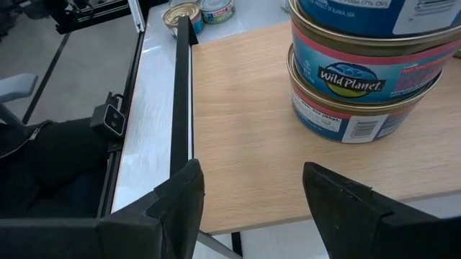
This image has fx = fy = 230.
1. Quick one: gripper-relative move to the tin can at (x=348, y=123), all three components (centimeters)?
5.7 right, then 1.2 up, then 3.5 forward
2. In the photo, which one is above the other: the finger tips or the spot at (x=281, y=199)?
the finger tips
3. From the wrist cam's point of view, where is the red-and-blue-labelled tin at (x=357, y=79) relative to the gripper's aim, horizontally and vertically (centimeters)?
4.8 right, then 4.0 up
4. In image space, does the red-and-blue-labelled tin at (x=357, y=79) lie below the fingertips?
no
